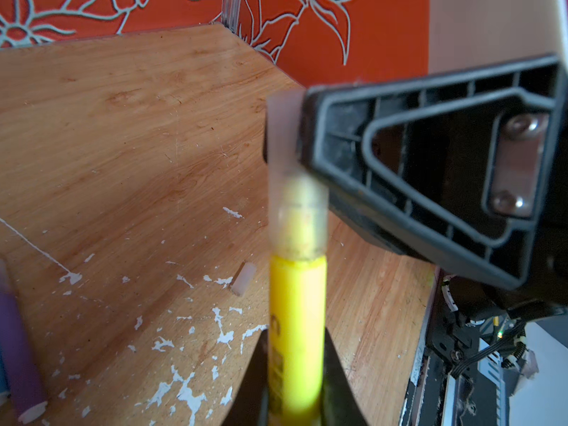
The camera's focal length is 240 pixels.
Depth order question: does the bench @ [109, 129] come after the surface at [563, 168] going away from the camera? yep
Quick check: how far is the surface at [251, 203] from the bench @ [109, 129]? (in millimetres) 226
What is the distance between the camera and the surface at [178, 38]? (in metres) 0.524
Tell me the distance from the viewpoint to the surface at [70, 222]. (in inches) 10.5
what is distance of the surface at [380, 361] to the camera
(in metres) 0.289
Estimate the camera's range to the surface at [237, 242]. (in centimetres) 31.3
